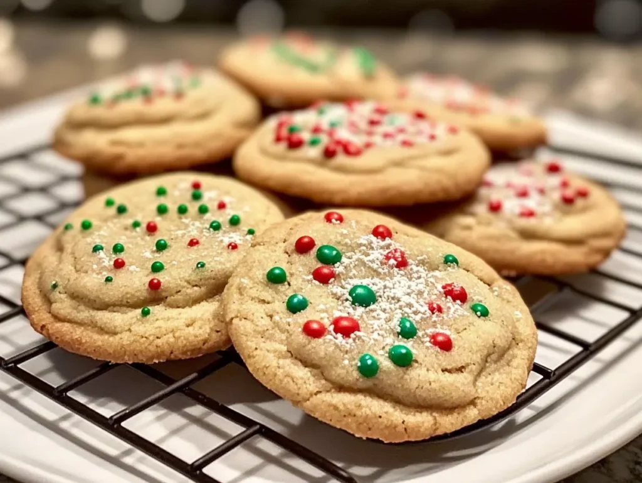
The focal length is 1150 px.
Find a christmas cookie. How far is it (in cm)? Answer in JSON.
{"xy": [379, 325], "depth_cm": 27.6}
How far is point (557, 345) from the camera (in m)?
0.314
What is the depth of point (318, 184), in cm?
33.3
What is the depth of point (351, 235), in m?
0.299
